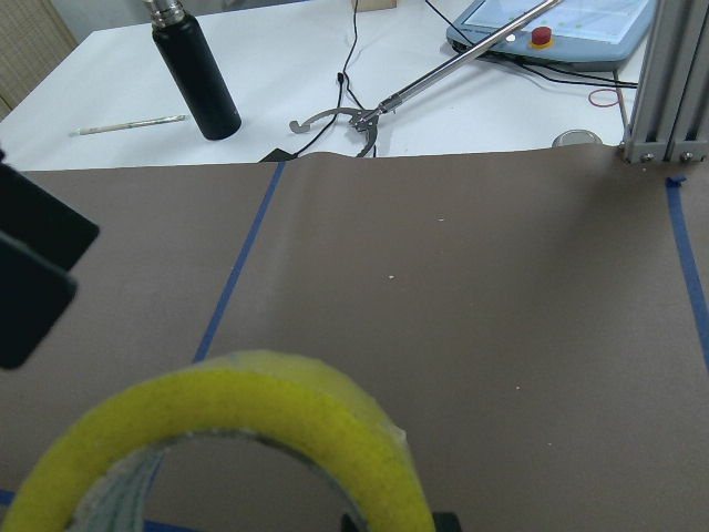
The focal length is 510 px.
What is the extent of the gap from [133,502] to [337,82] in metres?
0.919

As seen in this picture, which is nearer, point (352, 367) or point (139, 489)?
point (139, 489)

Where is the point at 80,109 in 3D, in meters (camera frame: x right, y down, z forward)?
(-0.625, -0.354, 1.162)

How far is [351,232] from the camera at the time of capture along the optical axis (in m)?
0.533

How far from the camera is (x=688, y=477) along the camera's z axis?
31.4 cm

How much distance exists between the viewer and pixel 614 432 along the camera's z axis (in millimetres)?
342

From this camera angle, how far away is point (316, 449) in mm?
104

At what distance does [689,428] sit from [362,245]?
0.306 meters

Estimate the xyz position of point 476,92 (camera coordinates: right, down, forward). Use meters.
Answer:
(0.198, -0.278, 0.827)

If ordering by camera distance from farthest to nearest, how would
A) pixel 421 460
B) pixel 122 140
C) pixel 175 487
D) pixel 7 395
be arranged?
pixel 122 140 > pixel 7 395 > pixel 175 487 > pixel 421 460

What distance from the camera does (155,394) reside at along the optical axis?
10.5cm

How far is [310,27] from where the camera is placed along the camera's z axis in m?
1.145

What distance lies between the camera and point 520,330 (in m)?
0.410

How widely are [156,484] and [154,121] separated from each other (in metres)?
0.816

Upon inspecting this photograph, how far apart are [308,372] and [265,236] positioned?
0.458m

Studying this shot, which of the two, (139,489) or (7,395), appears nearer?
(139,489)

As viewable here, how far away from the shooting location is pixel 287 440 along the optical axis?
0.105 meters

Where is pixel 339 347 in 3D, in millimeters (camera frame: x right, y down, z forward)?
(-13, 72, 442)

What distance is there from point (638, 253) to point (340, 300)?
260mm

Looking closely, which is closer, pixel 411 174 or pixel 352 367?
pixel 352 367

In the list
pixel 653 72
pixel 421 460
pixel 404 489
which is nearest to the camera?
pixel 404 489

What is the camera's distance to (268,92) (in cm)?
99.4

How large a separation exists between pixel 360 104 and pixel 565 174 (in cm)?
46.4
